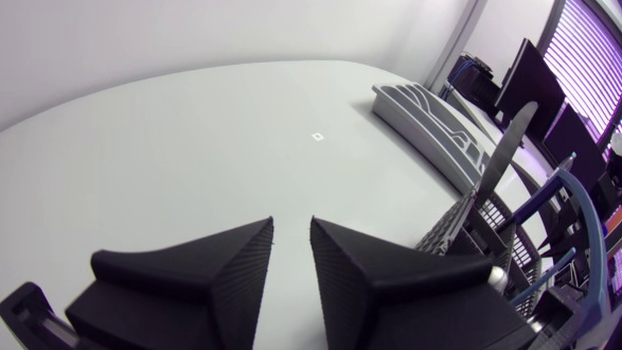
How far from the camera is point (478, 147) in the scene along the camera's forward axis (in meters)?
0.537

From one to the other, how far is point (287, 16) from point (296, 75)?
0.515ft

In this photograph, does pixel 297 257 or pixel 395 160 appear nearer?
pixel 297 257

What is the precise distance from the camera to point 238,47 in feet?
1.520

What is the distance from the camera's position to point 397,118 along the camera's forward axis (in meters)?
0.468

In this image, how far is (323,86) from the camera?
0.524m

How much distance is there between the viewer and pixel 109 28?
231 mm

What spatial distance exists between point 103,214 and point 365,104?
53.2 cm

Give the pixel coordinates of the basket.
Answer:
(514, 224)

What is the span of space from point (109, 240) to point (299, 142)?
284 mm

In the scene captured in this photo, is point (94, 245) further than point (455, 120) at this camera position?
No

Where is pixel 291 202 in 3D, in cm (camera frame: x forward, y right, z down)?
(28.0, -2.2, 3.2)

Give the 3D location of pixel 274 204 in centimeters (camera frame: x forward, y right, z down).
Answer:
(26.9, -4.1, 3.3)

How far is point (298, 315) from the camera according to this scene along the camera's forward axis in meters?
0.194

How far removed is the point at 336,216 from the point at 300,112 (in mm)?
211

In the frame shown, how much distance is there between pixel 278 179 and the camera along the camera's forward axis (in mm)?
296

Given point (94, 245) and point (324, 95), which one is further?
point (324, 95)

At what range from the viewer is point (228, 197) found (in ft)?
0.830
